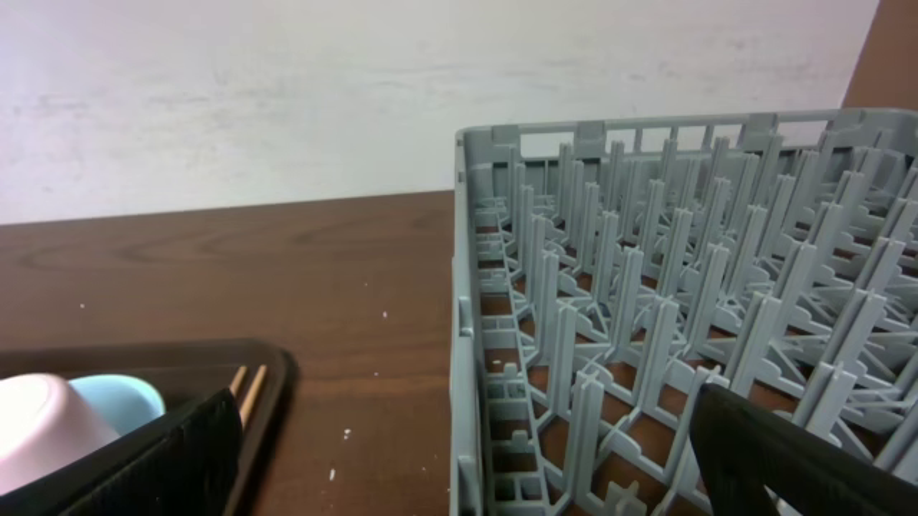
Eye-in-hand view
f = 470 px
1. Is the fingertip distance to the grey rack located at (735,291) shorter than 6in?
no
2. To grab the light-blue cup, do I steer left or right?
left
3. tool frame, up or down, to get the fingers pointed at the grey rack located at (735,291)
down
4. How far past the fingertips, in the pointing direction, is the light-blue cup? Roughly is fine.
5in
